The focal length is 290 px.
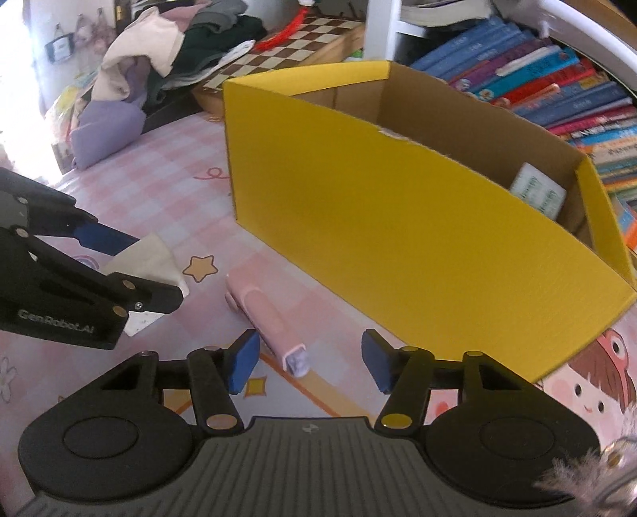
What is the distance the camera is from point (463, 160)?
0.908 ft

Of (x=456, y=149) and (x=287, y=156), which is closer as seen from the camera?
(x=287, y=156)

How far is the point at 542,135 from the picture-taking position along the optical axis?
196 mm

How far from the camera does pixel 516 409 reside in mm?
51

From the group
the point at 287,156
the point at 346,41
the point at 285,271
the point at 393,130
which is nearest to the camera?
the point at 287,156

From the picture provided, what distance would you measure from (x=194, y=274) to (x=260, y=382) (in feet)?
0.30

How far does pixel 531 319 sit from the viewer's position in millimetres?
102

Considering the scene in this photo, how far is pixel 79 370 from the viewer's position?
141 millimetres

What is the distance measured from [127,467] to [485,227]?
0.13m

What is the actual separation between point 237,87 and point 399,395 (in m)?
0.17

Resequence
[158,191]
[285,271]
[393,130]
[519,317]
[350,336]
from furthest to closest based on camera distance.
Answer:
[393,130] → [158,191] → [285,271] → [350,336] → [519,317]

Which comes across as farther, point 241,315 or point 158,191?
point 158,191

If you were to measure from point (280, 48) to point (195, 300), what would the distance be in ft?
1.32

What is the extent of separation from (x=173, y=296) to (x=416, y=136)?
29.7cm

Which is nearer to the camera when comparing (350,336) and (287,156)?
(287,156)

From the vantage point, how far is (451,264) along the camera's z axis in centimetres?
12.3

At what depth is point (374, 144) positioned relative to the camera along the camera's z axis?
0.11 m

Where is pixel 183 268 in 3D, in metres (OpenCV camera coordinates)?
(-0.090, 0.003, 0.203)

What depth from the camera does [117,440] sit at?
1.61 inches

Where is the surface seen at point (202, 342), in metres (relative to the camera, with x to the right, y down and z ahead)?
(-0.064, 0.047, 0.167)

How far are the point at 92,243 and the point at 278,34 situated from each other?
0.46 meters

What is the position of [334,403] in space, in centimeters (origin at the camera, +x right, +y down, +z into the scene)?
(1.4, 7.5, 14.8)

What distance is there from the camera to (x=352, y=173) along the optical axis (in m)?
0.13
